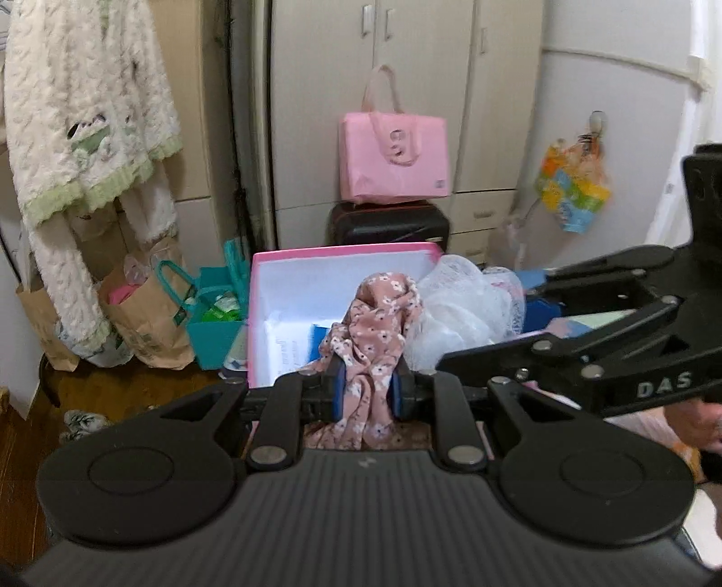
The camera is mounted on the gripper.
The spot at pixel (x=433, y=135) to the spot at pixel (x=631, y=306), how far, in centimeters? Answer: 94.9 cm
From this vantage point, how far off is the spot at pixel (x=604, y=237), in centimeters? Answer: 93.2 cm
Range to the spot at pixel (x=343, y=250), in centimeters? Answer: 37.4 cm
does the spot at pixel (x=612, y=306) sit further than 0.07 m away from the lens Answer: yes
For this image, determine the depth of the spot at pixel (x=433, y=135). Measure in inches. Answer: 37.9 in
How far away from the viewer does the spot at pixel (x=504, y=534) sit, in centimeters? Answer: 3.7 cm
